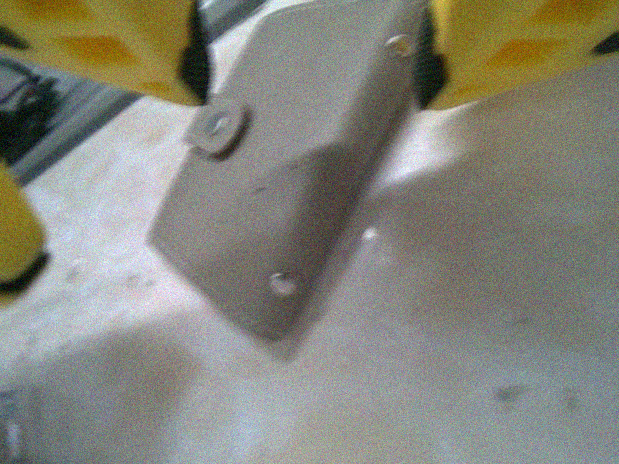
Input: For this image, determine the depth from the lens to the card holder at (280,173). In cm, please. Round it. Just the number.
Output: 12
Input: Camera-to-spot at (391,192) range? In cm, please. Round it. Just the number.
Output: 10
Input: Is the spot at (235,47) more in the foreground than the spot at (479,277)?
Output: nope
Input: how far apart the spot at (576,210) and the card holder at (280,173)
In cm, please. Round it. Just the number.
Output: 8
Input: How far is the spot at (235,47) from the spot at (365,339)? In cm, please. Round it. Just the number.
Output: 15
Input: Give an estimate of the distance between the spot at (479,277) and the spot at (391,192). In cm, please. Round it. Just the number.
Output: 3
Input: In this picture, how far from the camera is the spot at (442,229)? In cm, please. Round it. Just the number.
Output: 9
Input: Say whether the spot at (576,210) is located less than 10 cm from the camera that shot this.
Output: yep
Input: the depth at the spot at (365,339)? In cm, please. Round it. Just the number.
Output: 9
